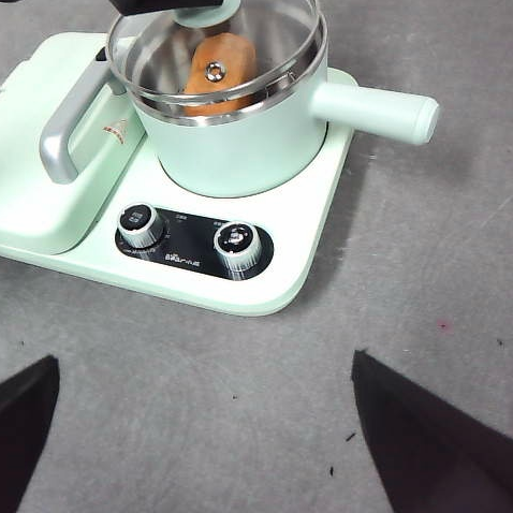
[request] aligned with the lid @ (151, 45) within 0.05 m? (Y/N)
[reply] N
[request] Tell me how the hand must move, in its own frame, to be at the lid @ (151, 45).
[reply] 0.043 m to the left, then 0.087 m up, then 0.316 m forward
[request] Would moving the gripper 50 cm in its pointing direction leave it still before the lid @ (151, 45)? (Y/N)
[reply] N
